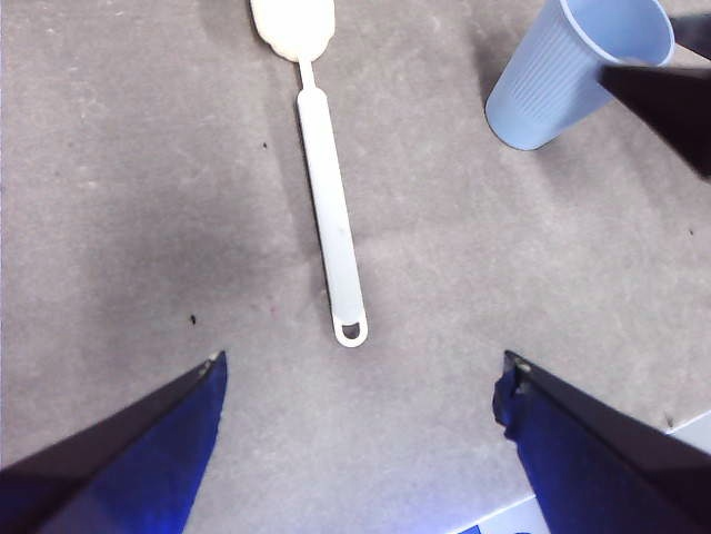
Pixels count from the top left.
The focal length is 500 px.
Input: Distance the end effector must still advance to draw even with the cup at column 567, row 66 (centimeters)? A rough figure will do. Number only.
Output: 22
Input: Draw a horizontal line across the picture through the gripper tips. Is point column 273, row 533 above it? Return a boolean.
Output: false
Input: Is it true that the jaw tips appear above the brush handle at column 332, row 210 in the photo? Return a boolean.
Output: false
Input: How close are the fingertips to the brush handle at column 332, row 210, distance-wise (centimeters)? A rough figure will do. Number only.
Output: 19
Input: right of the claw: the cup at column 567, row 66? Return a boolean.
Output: true
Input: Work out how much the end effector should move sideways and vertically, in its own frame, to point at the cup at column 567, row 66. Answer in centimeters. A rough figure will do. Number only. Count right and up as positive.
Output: 12, 8
